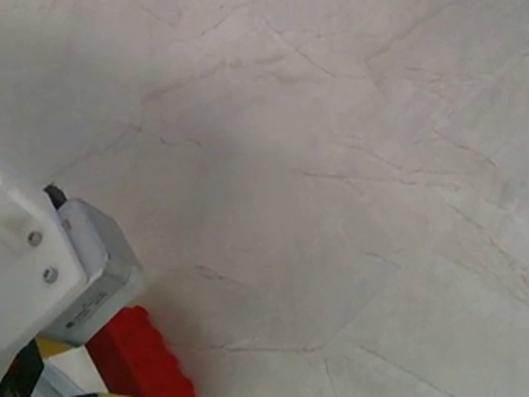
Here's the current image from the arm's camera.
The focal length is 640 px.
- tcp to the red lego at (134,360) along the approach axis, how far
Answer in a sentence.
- The forward offset of the red lego at (134,360) from the gripper's fingertips along the gripper's pointing direction is 15.9cm.
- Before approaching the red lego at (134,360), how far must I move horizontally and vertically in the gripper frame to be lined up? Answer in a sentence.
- In the gripper's own frame, pointing the fingers straight at the red lego at (134,360) calls for a shift of 5.3cm to the left and 17.7cm down.
